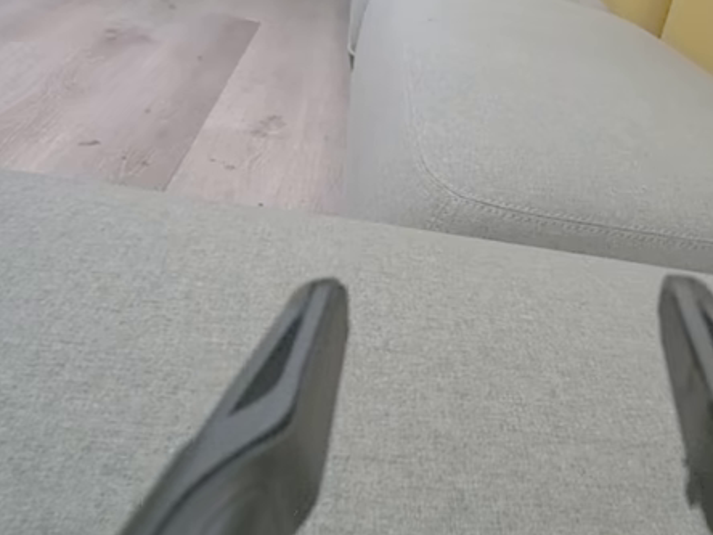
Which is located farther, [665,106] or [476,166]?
[665,106]

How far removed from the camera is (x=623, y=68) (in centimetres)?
97.7

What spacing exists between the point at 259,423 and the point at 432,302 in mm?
274

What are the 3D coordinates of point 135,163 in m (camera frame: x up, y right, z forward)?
(0.169, -0.346, 1.329)

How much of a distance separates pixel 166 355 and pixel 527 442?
130mm

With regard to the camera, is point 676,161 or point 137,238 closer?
point 137,238

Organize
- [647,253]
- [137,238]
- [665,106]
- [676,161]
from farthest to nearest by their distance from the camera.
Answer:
[665,106] > [676,161] > [647,253] > [137,238]

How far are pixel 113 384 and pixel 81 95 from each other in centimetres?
139.6

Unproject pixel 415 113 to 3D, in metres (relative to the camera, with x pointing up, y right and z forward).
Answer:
(0.148, 0.056, 0.748)

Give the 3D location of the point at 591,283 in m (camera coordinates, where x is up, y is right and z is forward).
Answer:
(-0.008, 0.124, 0.402)

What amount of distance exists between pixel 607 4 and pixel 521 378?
1.785 metres

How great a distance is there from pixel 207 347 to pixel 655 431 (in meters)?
0.169

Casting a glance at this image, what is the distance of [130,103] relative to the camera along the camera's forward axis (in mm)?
1560

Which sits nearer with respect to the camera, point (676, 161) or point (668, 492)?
point (668, 492)

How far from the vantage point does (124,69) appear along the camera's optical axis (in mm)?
1719

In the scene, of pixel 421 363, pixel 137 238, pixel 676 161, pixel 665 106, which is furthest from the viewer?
pixel 665 106

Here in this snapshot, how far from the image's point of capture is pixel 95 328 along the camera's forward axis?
30.3cm

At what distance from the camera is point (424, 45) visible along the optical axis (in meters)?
0.944

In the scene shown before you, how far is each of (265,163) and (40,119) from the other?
37.7 centimetres

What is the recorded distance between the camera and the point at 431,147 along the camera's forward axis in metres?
0.669

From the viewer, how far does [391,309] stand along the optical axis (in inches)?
13.39

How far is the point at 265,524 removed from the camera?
0.077m

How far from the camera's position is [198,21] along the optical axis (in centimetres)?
218.8
